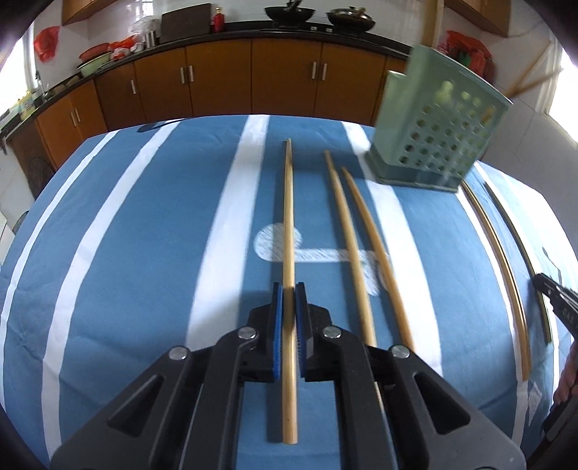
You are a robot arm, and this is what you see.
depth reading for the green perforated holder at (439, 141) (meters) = 0.159
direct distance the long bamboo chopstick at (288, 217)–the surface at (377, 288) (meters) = 0.080
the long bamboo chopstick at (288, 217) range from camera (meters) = 0.161
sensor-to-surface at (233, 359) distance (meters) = 0.060
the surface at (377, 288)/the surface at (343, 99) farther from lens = surface at (343, 99)
